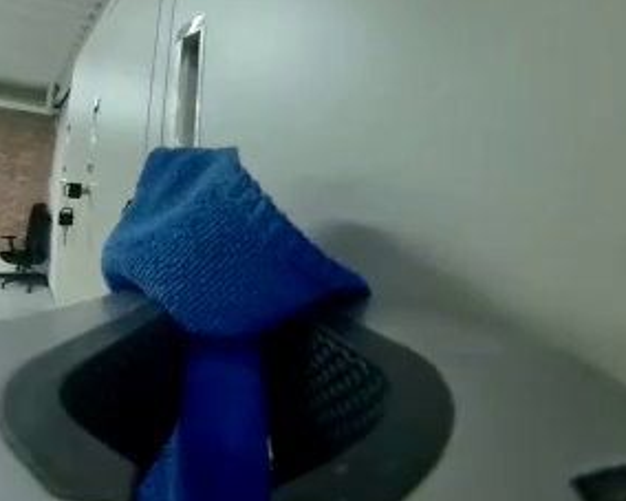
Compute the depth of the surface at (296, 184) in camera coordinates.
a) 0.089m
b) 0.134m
b)
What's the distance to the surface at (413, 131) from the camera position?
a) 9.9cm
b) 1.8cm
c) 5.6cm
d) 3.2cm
a)
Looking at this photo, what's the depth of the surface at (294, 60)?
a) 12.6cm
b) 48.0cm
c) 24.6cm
a)
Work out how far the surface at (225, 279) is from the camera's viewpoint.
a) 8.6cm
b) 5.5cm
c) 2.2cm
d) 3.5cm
a)
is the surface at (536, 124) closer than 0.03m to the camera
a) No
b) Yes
a)
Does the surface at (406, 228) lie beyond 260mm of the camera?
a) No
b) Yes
a)
